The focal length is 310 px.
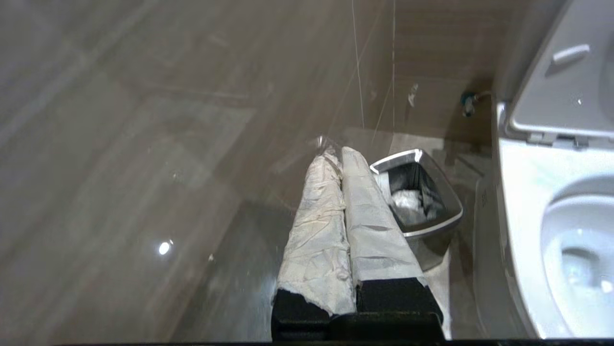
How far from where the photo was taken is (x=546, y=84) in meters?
0.525

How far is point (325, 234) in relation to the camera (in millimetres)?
91

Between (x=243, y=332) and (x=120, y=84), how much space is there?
0.948 ft

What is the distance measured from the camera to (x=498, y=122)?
0.642 meters

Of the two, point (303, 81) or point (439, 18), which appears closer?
point (303, 81)

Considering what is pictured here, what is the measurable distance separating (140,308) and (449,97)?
1.055 metres

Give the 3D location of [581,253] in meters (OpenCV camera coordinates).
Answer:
(0.593, 0.169, 0.655)

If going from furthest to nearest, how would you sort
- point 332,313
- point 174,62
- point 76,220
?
point 174,62
point 76,220
point 332,313

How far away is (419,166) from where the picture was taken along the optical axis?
809 millimetres

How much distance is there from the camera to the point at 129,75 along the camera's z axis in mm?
177

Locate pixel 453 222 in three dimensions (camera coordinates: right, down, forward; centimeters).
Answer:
(32.6, 10.6, 68.2)

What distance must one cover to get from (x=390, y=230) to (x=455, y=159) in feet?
3.860

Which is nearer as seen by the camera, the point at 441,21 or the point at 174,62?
the point at 174,62

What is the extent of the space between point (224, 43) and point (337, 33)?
0.963 ft

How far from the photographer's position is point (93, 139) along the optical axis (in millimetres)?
164

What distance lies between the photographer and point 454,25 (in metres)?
0.837

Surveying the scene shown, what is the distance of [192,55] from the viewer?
0.218 metres

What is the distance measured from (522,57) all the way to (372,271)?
663 mm

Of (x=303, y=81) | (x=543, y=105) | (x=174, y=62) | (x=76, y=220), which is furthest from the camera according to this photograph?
(x=543, y=105)

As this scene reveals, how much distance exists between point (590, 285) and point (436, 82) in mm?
660

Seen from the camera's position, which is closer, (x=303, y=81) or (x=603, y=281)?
(x=303, y=81)

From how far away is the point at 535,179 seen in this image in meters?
0.571

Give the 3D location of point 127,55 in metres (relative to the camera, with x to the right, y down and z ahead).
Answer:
(-0.100, -0.067, 0.174)
